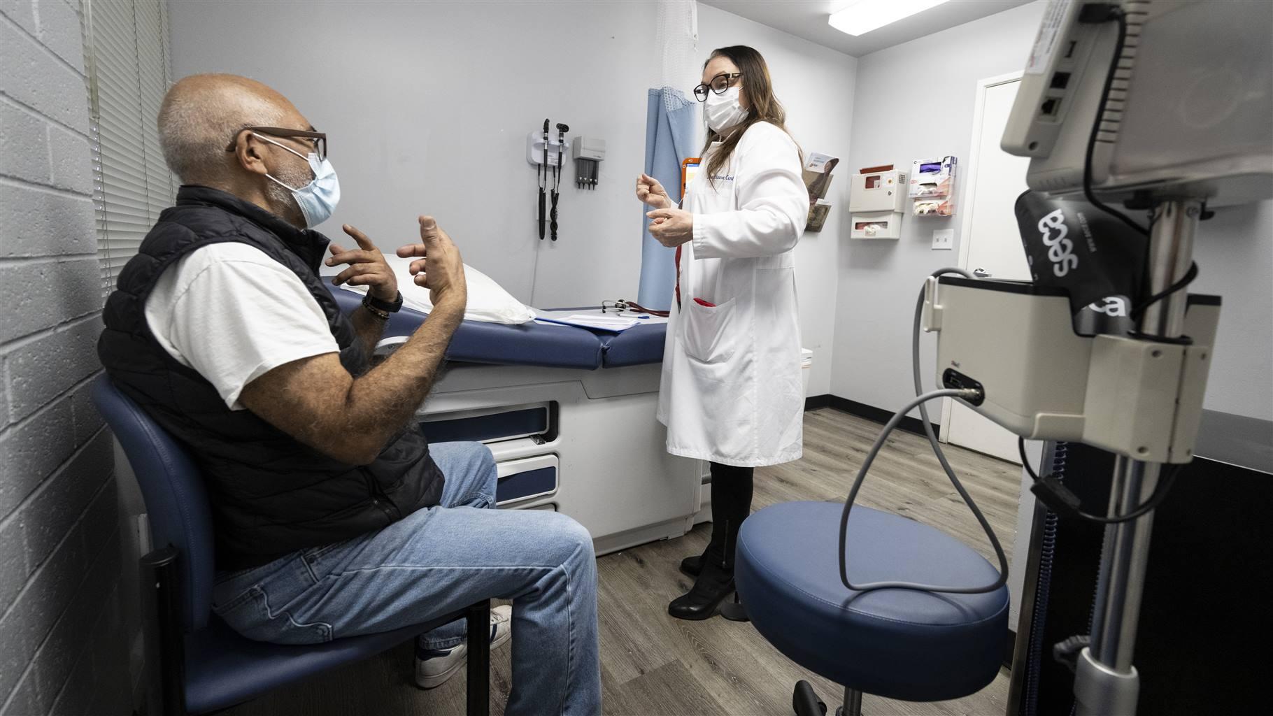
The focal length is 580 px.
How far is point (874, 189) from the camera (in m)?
3.527
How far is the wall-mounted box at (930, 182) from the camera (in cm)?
327.7
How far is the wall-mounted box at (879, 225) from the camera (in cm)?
357.1
